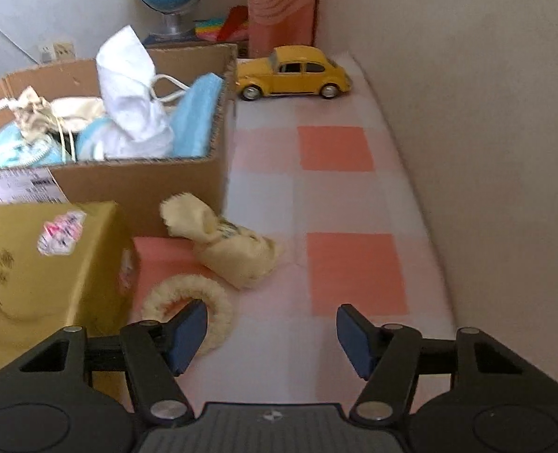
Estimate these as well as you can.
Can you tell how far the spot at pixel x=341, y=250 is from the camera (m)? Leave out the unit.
0.206
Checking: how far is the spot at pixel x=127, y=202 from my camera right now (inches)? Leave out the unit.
7.0
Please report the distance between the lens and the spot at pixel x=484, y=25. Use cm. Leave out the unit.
14.1
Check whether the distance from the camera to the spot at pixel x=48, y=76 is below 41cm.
yes
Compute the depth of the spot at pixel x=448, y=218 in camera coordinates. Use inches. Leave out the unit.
7.8
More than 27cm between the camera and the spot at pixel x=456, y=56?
no
